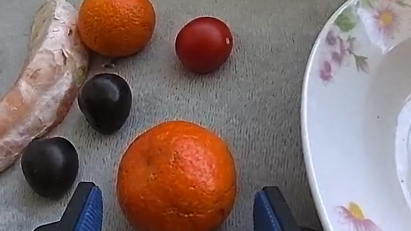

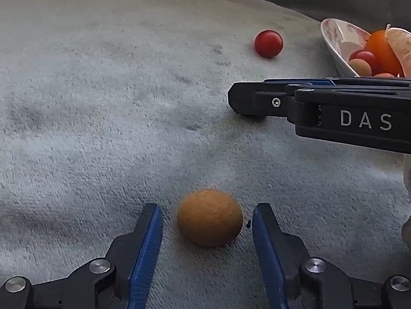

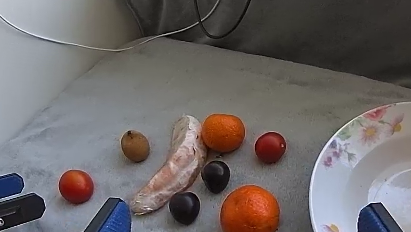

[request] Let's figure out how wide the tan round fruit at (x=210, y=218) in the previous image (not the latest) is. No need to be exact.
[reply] 3 cm.
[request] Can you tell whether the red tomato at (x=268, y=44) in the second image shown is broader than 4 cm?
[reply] No.
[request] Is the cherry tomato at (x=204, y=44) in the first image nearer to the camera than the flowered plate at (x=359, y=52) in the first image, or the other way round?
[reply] The flowered plate.
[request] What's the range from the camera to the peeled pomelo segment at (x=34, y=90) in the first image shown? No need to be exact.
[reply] 16 cm.
